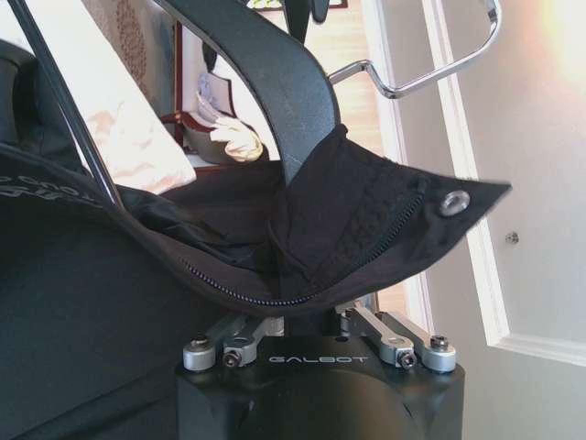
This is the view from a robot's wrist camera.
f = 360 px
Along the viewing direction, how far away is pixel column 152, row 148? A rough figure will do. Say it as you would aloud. four feet
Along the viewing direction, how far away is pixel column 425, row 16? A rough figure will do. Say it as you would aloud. eleven feet
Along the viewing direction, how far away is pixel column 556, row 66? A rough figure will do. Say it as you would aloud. seven feet
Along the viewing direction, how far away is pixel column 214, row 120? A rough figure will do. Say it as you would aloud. eleven feet
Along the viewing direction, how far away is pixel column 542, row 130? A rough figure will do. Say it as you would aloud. seven feet
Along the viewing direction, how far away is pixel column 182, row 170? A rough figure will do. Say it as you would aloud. five feet
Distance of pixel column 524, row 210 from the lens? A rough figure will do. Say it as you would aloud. eight feet
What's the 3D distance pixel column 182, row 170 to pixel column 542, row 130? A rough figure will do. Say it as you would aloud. seven feet
